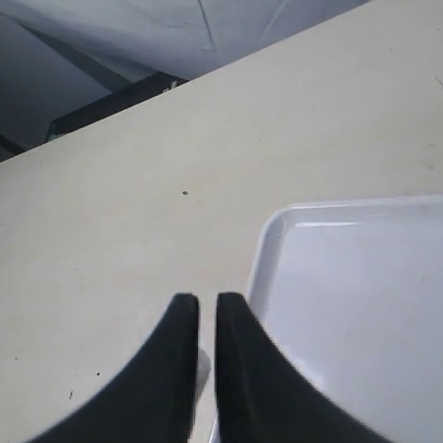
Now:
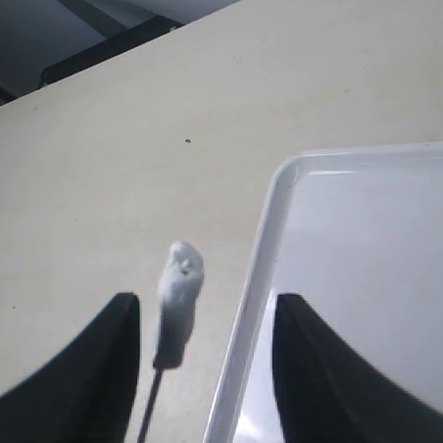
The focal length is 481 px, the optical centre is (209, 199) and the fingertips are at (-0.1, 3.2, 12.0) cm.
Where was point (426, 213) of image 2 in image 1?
[405, 263]
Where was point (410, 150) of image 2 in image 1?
[389, 203]
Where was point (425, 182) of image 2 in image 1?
[404, 234]
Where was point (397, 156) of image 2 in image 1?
[377, 209]
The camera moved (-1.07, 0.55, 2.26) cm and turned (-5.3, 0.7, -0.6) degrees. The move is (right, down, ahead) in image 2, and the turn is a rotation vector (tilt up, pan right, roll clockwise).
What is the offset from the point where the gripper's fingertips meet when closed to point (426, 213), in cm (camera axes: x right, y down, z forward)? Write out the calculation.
Same point in image 1: (405, 263)
Lens distortion: small
Corrected for the turn = (405, 263) rotated by (5.3, -0.7, 0.6) degrees = (396, 220)
Shift in x = 396 − 426 = -30 px
Pixels from centre = 396 − 209 = 187 px
Depth = (focal length × move right − pixels from centre × move ahead) ÷ shift = (481 × (-1.07) − 187 × 2.26) ÷ (-30) = (-514.67 − 422.62) ÷ (-30) = -937.29 ÷ (-30) = 31.2 cm
Right of the camera = (x − centre x) × depth ÷ focal length = (426 − 209) × 31.2 ÷ 481 = 14.1 cm
Down from the camera = (y − centre y) × depth ÷ focal length = (213 − 199) × 31.2 ÷ 481 = 0.9 cm
Offset = (right, down, depth) − fingertips = (14.1, 0.9, 31.2) − (-0.1, 3.2, 12.0) = (14.2, -2.3, 19.2) cm
Between the fingers? no
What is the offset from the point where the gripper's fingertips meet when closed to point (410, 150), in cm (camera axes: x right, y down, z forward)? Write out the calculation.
Same point in image 1: (389, 203)
Lens distortion: small
Corrected for the turn = (389, 203) rotated by (5.3, -0.7, 0.6) degrees = (383, 160)
Shift in x = 383 − 410 = -27 px
Pixels from centre = 383 − 209 = 174 px
Depth = (focal length × move right − pixels from centre × move ahead) ÷ shift = (481 × (-1.07) − 174 × 2.26) ÷ (-27) = (-514.67 − 393.24) ÷ (-27) = -907.91 ÷ (-27) = 33.6 cm
Right of the camera = (x − centre x) × depth ÷ focal length = (410 − 209) × 33.6 ÷ 481 = 14.0 cm
Down from the camera = (y − centre y) × depth ÷ focal length = (150 − 199) × 33.6 ÷ 481 = -3.4 cm
Offset = (right, down, depth) − fingertips = (14.0, -3.4, 33.6) − (-0.1, 3.2, 12.0) = (14.1, -6.6, 21.6) cm
Between the fingers? no
